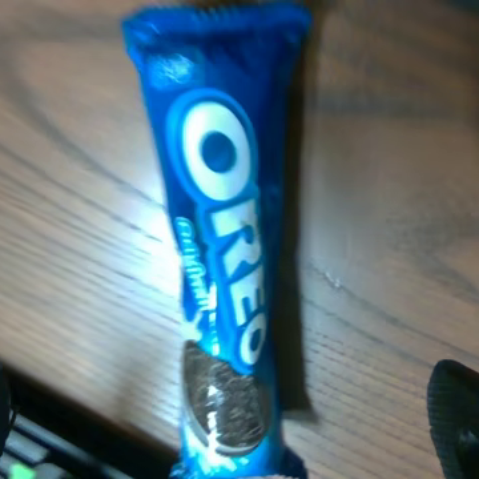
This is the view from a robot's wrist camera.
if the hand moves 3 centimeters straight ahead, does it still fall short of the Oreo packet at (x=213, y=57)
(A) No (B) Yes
B
